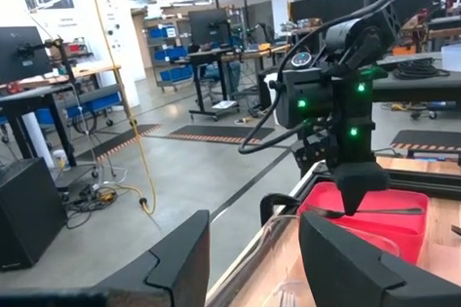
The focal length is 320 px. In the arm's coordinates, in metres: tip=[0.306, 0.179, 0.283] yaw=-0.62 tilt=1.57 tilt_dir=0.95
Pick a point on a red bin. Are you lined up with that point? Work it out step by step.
Red bin: at (404, 238)
Where the gripper would land, going straight down: below the picture
Offset right in the picture ~ 0.202 m
Offset up in the picture ~ 0.277 m
Picture right, in the arm's axes = (cos(yaw), sin(yaw)) = (cos(-0.62), sin(-0.62)) = (0.814, -0.581)
Picture up, in the arm's axes = (-sin(yaw), cos(yaw)) = (0.581, 0.814)
Move = offset right * picture right + offset up * picture up = 0.202 * (0.814, -0.581) + 0.277 * (0.581, 0.814) = (0.325, 0.108) m
Target = tip + move = (0.306, 0.179) + (0.325, 0.108) = (0.631, 0.287) m
Distance to move = sqrt(0.325**2 + 0.108**2) = 0.342 m
Lined up (within 0.02 m)? 0.342 >= 0.02, so no
